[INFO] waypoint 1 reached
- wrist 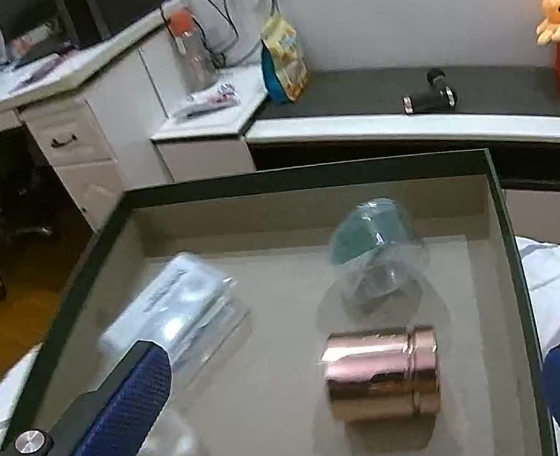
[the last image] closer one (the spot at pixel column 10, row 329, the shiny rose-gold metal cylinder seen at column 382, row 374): The shiny rose-gold metal cylinder seen at column 382, row 374.
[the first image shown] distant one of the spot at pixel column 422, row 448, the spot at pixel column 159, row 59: The spot at pixel column 159, row 59.
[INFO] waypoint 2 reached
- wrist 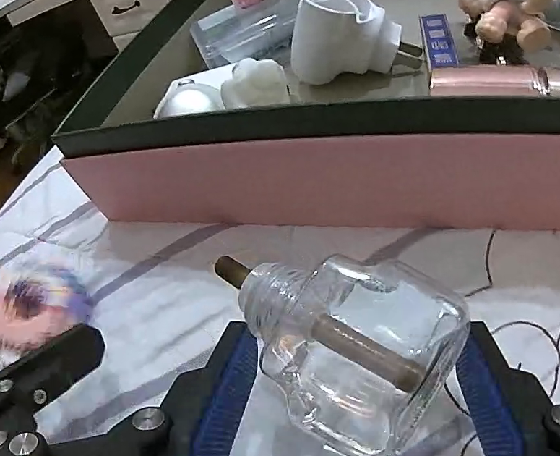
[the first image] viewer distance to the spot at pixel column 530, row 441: 15.8 cm.
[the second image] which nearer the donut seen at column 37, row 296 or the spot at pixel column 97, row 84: The donut seen at column 37, row 296.
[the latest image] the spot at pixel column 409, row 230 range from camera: 16.1 cm.
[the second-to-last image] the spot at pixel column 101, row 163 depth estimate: 112.4 cm.
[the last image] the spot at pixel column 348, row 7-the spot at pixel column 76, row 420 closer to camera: The spot at pixel column 76, row 420.
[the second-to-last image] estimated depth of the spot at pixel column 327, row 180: 29.9 cm.
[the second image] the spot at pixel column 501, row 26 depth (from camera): 17.7 cm.
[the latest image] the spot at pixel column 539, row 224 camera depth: 13.8 cm.
